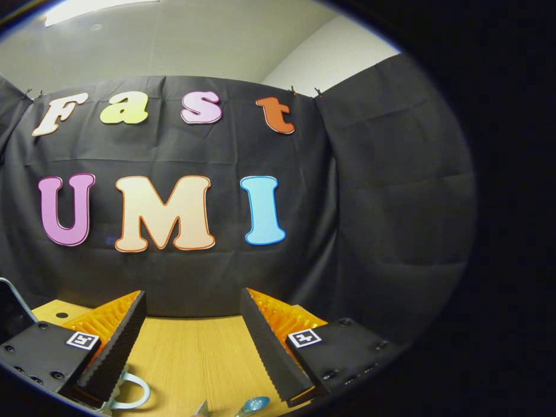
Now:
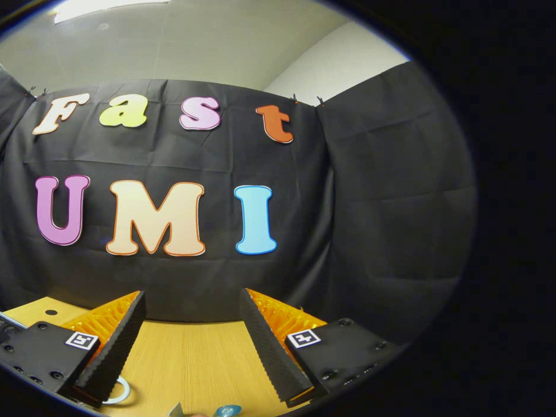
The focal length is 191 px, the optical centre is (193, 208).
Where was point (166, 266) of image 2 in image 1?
[177, 261]
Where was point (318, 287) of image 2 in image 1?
[328, 276]
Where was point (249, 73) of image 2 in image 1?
[245, 67]
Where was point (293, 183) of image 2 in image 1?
[297, 173]
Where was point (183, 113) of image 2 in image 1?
[185, 108]
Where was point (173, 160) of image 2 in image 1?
[178, 154]
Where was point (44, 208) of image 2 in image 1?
[49, 209]
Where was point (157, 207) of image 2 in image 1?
[165, 202]
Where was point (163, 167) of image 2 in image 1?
[167, 162]
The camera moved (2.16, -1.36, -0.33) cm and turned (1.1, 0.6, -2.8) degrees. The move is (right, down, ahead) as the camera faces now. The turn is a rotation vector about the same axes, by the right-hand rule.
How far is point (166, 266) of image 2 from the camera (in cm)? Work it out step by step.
Match in image 1: (177, 261)
Lens distortion: too large to triangulate
Estimated depth: about 66.0 cm
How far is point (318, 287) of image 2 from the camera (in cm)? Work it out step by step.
Match in image 1: (328, 276)
Lens distortion: too large to triangulate
Estimated depth: about 77.8 cm
